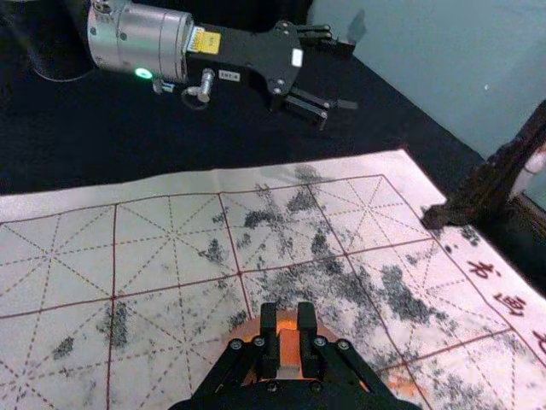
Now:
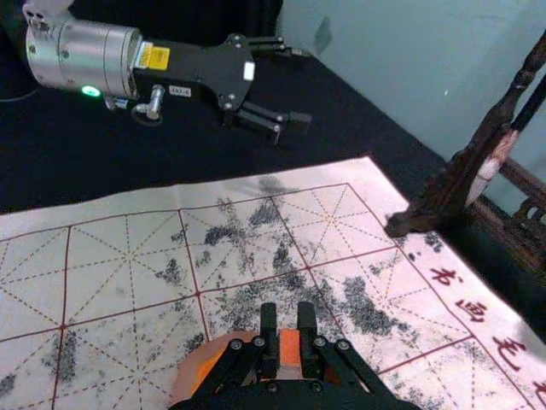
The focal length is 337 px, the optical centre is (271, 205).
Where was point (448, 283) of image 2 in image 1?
[486, 276]
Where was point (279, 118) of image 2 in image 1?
[326, 104]
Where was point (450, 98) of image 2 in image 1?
[491, 93]
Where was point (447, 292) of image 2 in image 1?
[485, 285]
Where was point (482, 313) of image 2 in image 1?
[521, 307]
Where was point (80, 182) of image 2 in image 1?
[124, 163]
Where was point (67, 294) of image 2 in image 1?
[116, 267]
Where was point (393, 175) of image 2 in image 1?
[429, 169]
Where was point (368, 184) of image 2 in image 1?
[403, 177]
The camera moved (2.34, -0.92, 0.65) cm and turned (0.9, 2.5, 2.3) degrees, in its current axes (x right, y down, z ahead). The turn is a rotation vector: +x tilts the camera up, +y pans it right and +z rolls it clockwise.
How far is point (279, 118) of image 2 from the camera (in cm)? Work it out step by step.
In image 1: (326, 104)
Lens distortion: small
Corrected for the turn = (326, 104) rotated by (-0.9, -2.5, -2.3) degrees = (307, 109)
Shift in x = 307 - 279 = 28 px
Pixels from centre = 307 - 271 = 36 px
Depth = (focal length × move right - pixels from centre × move ahead) / shift = (337 × 2.34 - 36 × 0.65) / 28 = (788.58 - 23.4) / 28 = 765.18 / 28 = 27.3 cm
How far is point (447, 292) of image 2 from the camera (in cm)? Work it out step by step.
In image 1: (485, 285)
Lens distortion: small
Corrected for the turn = (485, 285) rotated by (-0.9, -2.5, -2.3) degrees = (469, 280)
Shift in x = 469 - 447 = 22 px
Pixels from centre = 469 - 271 = 198 px
Depth = (focal length × move right - pixels from centre × move ahead) / shift = (337 × 2.34 - 198 × 0.65) / 22 = (788.58 - 128.7) / 22 = 659.88 / 22 = 30.0 cm
